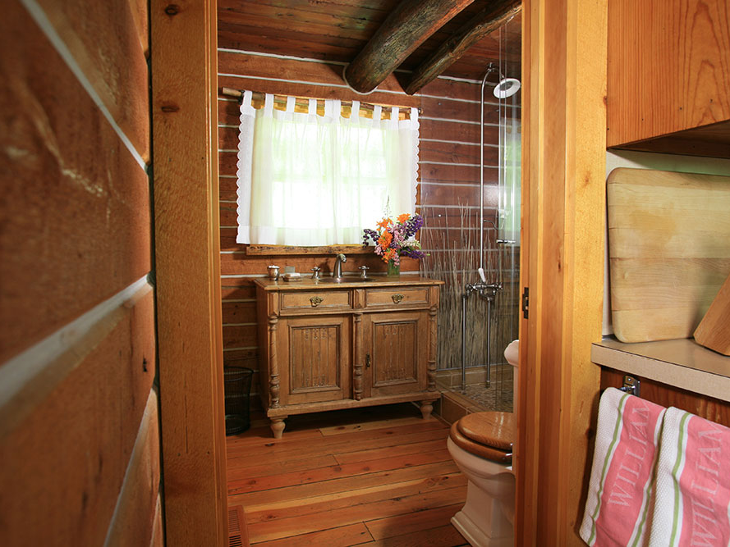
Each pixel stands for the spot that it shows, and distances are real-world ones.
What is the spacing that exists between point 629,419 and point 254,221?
8.64ft

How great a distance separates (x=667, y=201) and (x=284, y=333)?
2157mm

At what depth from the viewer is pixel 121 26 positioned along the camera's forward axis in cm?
53

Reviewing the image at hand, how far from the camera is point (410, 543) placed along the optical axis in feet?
6.34

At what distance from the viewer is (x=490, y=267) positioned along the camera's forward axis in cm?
333

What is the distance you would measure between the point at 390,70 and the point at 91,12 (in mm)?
2940

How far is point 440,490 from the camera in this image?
7.70 feet

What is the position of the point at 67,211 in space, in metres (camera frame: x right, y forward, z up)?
(-0.18, 0.30, 0.04)

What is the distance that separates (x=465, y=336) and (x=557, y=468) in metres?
2.27

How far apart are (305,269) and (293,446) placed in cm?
119

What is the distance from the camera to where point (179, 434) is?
3.06 feet

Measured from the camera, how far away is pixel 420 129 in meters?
3.66

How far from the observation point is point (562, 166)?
119cm

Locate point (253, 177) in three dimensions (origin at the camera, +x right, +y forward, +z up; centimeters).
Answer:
(-73, 326, 63)

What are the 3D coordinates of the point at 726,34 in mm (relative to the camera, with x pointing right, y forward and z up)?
(709, 962, 470)

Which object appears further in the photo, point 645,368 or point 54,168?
point 645,368

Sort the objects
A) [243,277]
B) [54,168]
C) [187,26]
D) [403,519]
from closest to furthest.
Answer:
1. [54,168]
2. [187,26]
3. [403,519]
4. [243,277]

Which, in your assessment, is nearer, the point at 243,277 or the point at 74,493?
the point at 74,493

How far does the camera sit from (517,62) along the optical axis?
9.30ft

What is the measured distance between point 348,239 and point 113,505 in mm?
3103

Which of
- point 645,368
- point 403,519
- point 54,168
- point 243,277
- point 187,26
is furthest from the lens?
point 243,277

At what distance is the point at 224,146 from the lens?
3249 mm

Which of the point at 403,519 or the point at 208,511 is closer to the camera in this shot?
the point at 208,511
